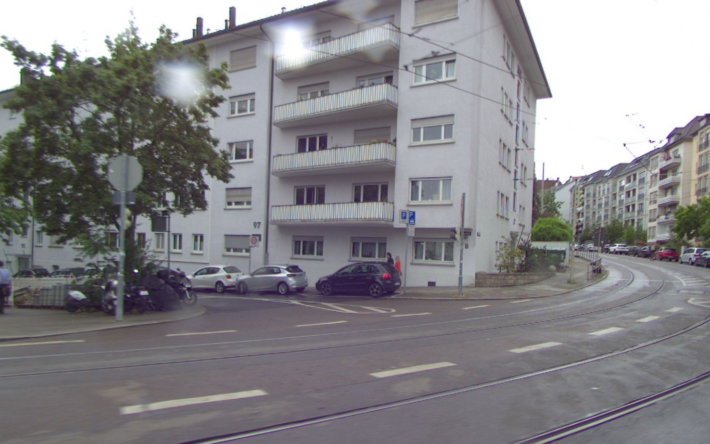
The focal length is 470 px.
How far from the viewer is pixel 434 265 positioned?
77.6ft

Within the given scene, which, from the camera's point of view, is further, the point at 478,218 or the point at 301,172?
the point at 301,172

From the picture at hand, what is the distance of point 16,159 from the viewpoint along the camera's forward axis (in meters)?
14.4

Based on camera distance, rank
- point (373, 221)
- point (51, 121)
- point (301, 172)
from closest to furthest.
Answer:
point (51, 121) → point (373, 221) → point (301, 172)

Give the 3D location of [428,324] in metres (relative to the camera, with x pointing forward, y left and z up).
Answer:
(10.63, -1.64, -2.21)

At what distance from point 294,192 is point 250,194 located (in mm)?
2975

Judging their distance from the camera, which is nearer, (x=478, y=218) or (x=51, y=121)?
(x=51, y=121)

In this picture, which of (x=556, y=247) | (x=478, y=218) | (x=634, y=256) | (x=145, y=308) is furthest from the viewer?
(x=634, y=256)

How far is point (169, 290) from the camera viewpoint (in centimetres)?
1562

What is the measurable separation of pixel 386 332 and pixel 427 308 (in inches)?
192

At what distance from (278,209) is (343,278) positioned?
289 inches

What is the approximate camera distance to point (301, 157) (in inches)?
1042

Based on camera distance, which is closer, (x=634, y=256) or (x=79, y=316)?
(x=79, y=316)

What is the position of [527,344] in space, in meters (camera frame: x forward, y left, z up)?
(8.29, -2.98, -2.04)

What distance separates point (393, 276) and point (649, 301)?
31.3 ft

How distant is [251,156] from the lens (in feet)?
95.1

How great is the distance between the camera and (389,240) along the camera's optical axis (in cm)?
2484

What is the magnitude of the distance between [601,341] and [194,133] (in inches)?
535

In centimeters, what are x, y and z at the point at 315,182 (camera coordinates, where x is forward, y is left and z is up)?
(2724, 230, 217)

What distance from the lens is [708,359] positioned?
24.5 feet

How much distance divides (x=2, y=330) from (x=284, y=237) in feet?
64.0

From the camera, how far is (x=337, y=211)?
2478cm

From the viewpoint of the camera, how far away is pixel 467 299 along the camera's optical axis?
16.5m
